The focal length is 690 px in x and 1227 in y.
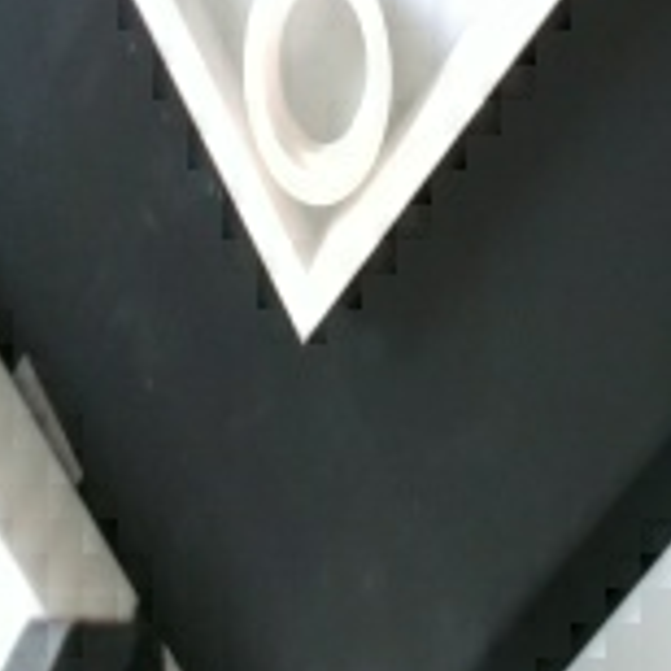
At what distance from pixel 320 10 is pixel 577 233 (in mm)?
74

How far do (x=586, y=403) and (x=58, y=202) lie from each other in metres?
0.14

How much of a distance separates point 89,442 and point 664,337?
157 mm

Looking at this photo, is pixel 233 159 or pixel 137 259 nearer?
pixel 233 159

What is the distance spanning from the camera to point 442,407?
0.19 meters

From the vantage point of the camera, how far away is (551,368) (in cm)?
18.2

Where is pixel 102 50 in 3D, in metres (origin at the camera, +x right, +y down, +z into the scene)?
(-0.057, -0.040, 0.177)

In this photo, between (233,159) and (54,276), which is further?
(54,276)

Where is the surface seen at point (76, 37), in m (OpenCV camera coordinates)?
(-0.064, -0.042, 0.177)

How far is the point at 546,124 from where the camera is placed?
6.71 inches

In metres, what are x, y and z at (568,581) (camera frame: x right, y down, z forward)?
(0.067, 0.040, 0.194)

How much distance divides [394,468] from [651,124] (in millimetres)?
85

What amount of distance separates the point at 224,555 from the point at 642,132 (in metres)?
0.13

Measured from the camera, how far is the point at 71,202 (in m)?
0.18

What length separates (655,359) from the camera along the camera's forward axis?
17.9cm

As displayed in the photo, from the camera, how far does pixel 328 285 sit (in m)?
0.16

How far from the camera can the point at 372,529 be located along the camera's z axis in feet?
0.64

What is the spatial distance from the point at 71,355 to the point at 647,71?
15.6 centimetres

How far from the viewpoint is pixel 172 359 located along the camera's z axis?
19.1 centimetres

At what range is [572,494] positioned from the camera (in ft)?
0.62

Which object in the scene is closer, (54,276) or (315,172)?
(315,172)
